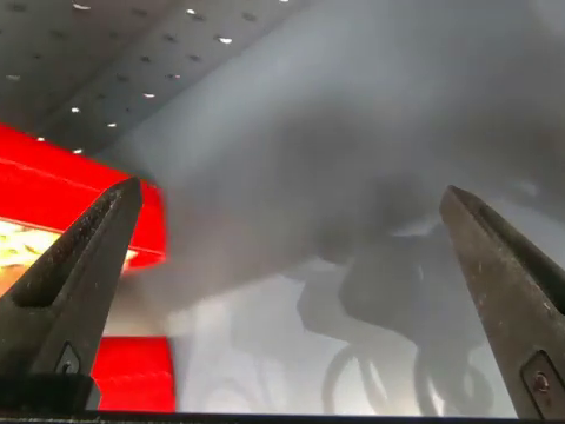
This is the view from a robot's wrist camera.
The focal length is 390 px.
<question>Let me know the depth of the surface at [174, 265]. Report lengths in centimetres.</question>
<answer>approximately 25.5cm</answer>
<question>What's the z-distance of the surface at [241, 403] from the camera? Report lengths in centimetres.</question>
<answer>approximately 20.7cm</answer>
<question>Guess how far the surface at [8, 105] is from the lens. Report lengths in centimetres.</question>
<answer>approximately 27.3cm</answer>
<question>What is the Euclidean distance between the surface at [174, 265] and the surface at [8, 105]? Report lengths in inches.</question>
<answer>approximately 6.9in</answer>
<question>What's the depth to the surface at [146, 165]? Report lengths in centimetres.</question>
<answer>approximately 29.3cm</answer>
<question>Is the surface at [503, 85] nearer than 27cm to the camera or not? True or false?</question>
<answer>true</answer>
